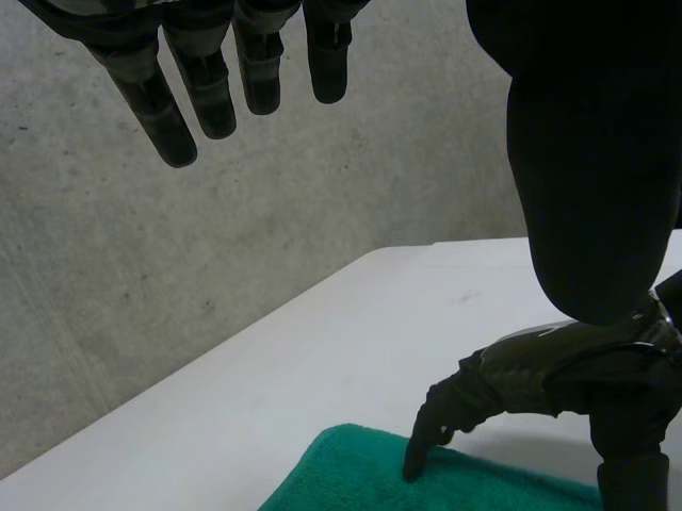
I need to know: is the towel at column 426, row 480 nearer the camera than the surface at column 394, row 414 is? yes
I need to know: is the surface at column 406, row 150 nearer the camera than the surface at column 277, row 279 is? no
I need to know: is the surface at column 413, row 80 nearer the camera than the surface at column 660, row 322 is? no
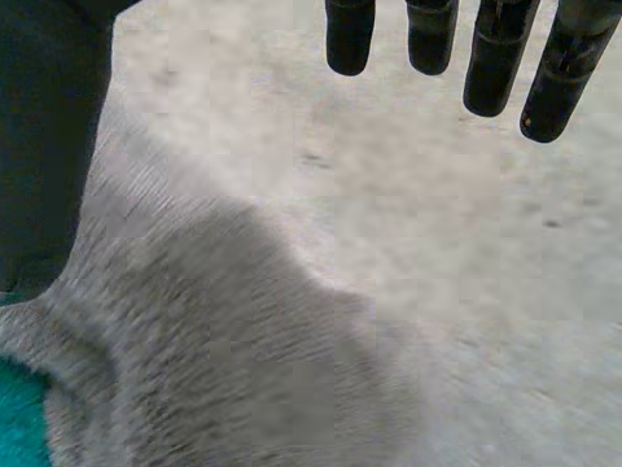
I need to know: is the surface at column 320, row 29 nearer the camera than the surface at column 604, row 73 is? no
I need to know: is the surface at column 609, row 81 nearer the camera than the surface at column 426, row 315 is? yes
